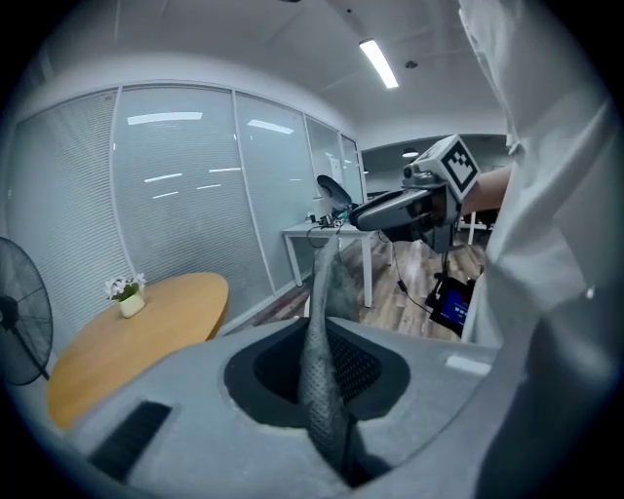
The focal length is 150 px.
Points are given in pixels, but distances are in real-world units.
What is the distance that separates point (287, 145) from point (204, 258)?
1.605 metres

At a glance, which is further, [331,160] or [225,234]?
[331,160]

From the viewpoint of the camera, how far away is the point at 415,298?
1.225 m

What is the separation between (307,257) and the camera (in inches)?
81.18

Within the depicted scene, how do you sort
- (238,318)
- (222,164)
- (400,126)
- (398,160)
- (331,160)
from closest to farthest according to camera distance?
(222,164) → (238,318) → (331,160) → (400,126) → (398,160)

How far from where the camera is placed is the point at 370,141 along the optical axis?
3.294m

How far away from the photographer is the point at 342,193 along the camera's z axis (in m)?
1.526

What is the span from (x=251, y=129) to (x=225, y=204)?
2.876 feet

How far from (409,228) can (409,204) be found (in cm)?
8.6

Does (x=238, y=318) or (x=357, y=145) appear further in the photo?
(x=357, y=145)

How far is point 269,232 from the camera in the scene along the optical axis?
61.61 inches

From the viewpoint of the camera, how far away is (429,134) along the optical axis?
2.411m

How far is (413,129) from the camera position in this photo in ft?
8.394

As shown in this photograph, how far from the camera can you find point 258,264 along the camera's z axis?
1.489 m

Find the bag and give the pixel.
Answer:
(327,291)

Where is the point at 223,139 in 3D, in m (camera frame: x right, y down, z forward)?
(-0.815, -0.976, 1.066)

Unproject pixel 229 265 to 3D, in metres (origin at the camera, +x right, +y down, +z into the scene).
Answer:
(-0.757, 0.189, 1.244)

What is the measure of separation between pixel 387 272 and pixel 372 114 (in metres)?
4.015
